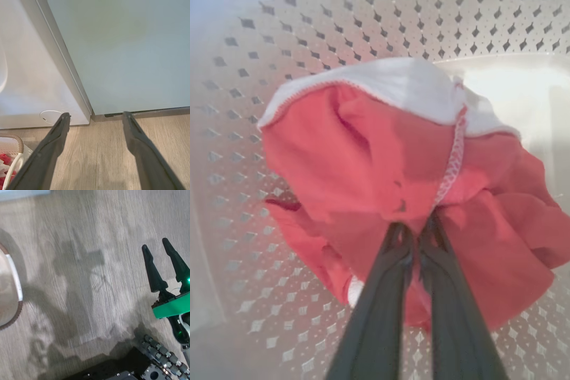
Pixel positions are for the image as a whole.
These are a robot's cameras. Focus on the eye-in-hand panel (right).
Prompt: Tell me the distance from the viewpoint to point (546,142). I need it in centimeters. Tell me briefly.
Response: Point (546,142) sits 20.8 cm from the camera.

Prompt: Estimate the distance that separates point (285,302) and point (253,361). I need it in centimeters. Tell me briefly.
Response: The direct distance between point (285,302) and point (253,361) works out to 4.2 cm.

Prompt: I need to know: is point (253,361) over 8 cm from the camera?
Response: Yes.

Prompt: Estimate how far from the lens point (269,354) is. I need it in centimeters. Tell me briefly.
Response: In this image, the depth of point (269,354) is roughly 17.5 cm.

